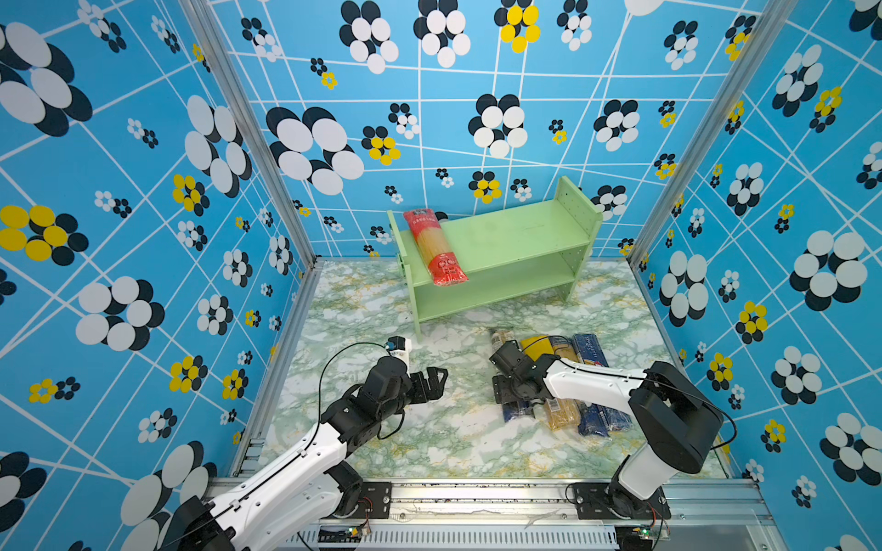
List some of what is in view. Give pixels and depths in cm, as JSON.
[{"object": "red spaghetti package", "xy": [445, 268], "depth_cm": 76.4}, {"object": "aluminium base rail", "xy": [370, 516], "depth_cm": 73.0}, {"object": "green two-tier wooden shelf", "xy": [530, 250], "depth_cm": 87.3}]
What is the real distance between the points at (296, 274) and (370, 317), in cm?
34.0
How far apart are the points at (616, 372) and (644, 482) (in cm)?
22.7
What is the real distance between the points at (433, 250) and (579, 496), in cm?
64.6
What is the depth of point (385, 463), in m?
0.805
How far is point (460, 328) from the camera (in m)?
1.042
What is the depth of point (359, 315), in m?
1.078
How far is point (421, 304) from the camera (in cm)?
94.4
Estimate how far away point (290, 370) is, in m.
0.960
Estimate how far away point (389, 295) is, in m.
1.127
